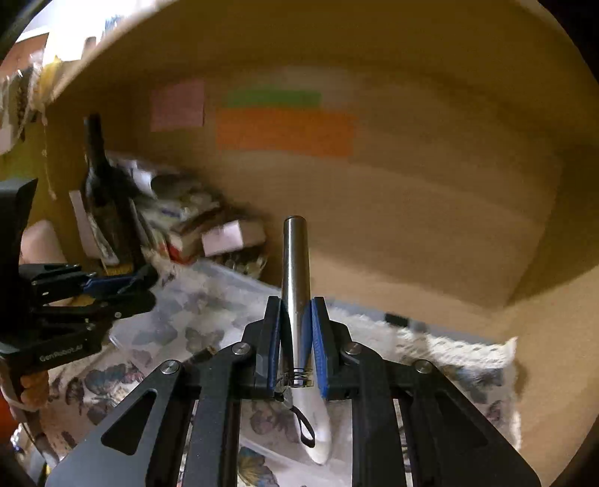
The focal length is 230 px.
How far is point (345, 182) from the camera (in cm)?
29.2
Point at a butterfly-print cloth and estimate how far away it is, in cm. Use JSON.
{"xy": [204, 306], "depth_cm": 31.2}
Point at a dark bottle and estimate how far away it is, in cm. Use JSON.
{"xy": [98, 190], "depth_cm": 21.9}
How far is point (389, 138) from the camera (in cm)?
24.2
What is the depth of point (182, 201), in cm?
31.7
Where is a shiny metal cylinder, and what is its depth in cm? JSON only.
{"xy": [296, 330], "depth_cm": 10.3}
